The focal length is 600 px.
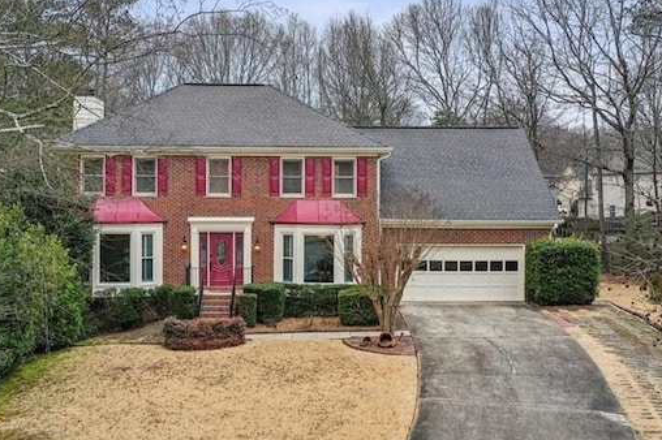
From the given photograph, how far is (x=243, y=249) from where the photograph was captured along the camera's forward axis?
58.8 ft

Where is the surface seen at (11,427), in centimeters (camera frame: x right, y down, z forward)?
(-502, 326, 922)

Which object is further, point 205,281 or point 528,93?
point 528,93

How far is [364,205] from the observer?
60.5ft

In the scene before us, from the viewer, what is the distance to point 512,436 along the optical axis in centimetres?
924

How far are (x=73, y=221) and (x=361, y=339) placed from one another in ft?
25.8

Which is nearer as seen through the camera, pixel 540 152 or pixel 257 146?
pixel 257 146

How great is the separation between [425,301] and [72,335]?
10394 millimetres

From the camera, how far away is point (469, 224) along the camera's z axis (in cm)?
1884

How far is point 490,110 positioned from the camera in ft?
116

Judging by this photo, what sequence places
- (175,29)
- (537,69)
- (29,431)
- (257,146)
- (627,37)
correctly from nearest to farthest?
(175,29)
(29,431)
(257,146)
(627,37)
(537,69)

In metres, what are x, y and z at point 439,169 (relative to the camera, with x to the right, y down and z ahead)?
(3.73, -1.73, 20.85)

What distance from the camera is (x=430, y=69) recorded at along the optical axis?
3674cm

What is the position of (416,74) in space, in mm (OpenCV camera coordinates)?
(5145, -8806, 36511)

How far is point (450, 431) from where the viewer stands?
30.7 ft

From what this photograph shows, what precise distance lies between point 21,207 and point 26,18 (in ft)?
23.7

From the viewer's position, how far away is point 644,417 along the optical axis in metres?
9.99

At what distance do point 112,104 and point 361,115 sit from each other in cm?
2473

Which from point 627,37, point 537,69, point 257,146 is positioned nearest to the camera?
point 257,146

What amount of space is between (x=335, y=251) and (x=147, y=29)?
11.6 m

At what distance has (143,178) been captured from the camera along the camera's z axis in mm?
17856

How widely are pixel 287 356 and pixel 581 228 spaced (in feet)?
72.2

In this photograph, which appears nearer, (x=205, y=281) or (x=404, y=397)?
(x=404, y=397)
